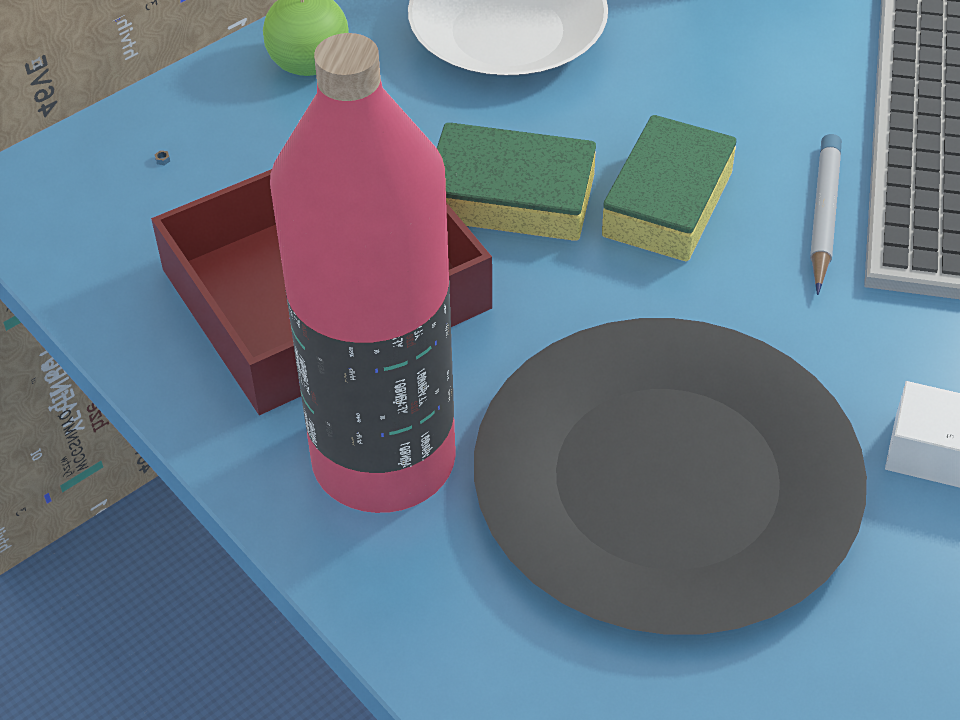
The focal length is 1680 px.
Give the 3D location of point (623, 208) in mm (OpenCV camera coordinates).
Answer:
(95, -100, 1107)

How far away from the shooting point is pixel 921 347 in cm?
107.1

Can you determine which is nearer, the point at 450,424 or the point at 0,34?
the point at 450,424

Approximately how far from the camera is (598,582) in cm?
94.7

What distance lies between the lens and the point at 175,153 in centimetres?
119.4

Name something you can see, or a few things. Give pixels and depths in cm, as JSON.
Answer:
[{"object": "marker", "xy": [825, 207], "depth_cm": 113.2}, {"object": "sponge", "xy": [517, 179], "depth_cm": 112.9}]

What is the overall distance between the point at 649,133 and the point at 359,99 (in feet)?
1.335

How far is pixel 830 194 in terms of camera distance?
114.0 cm

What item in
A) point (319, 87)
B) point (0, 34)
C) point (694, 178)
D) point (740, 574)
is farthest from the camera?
point (0, 34)

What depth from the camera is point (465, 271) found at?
1054mm

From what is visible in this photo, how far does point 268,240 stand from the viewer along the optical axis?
3.719 ft

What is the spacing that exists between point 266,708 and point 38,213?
0.730 meters

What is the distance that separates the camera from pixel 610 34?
127.3 centimetres

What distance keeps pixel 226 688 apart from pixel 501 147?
80.9 centimetres

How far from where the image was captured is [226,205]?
1.106 meters

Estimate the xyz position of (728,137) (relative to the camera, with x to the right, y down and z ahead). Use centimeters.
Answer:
(17.0, -15.2, 114.9)

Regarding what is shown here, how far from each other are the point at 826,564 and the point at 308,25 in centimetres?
54.0

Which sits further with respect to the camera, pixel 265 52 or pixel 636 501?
pixel 265 52
